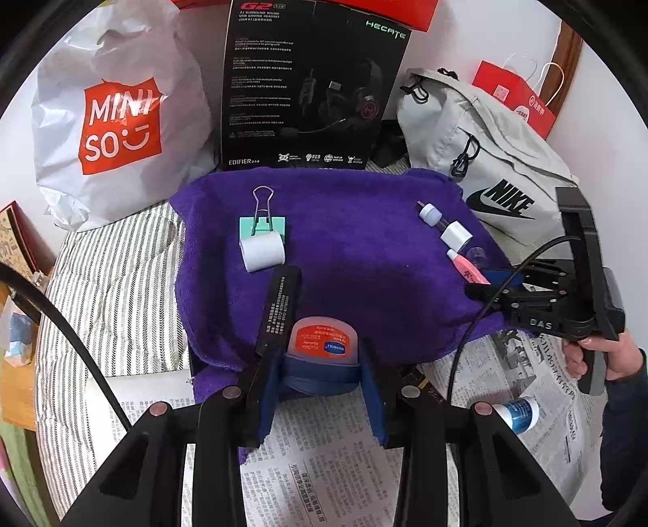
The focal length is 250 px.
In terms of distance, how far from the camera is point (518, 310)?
158 mm

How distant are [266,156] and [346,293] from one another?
0.683 ft

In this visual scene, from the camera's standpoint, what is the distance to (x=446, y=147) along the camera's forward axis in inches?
10.81

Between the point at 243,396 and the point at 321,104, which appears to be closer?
the point at 243,396

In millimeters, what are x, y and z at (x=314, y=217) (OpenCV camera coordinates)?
(-5, -67, 255)

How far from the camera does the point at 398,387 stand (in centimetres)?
8.1

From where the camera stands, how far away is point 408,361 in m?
0.18

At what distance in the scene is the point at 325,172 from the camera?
0.842 ft

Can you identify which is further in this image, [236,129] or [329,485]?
[236,129]

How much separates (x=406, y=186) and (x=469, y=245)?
0.371 ft

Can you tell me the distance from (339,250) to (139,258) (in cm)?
19.7

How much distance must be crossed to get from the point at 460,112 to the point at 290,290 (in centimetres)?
31.6

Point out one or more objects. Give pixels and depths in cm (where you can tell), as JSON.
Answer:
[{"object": "Miniso bag", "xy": [118, 121]}, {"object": "purple towel", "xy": [348, 243], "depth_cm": 24.2}, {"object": "black headset box", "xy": [312, 89], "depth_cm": 22.3}, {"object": "Nike bag", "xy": [493, 170], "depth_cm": 26.5}, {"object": "orange label", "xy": [321, 340], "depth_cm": 11.3}, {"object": "white roll", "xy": [262, 251], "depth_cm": 18.7}]

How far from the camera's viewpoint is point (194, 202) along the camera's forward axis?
0.20 m

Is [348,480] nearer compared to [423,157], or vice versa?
[348,480]

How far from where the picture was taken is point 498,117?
233 millimetres

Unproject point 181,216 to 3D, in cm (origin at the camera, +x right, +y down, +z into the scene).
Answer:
(-12.8, -5.9, 19.9)

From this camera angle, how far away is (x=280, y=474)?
12.3 cm
